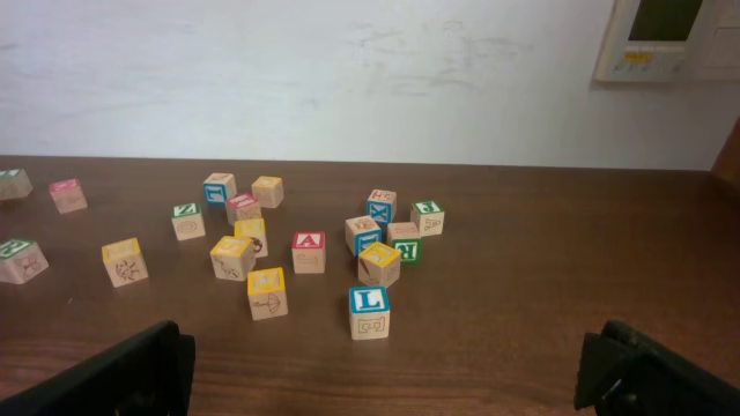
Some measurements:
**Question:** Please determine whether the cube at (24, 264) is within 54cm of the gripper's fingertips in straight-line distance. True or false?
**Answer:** true

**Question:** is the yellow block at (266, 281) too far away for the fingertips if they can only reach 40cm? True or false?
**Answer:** false

